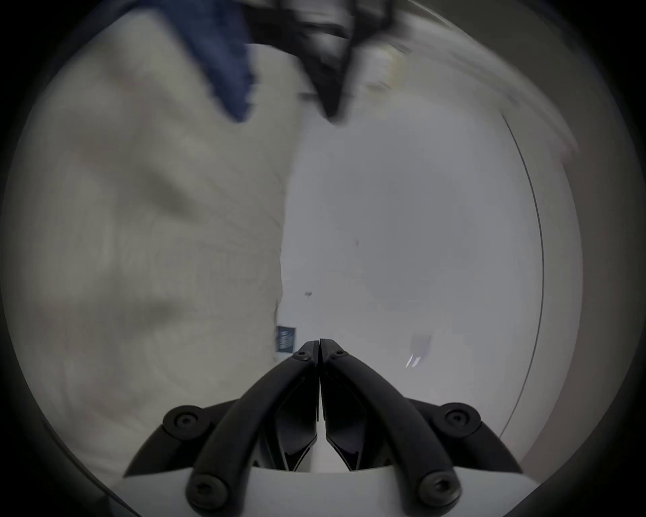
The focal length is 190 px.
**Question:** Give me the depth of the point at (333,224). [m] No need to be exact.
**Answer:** Somewhere near 1.22 meters.

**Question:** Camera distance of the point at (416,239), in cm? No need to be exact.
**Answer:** I'd say 121 centimeters.

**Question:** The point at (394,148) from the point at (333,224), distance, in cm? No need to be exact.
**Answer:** Estimated: 83 centimeters.

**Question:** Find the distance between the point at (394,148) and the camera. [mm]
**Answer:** About 1301 millimeters.

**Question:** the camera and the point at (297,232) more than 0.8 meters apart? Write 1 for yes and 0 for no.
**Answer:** 1

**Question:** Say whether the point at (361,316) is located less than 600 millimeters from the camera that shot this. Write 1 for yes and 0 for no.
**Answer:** 0

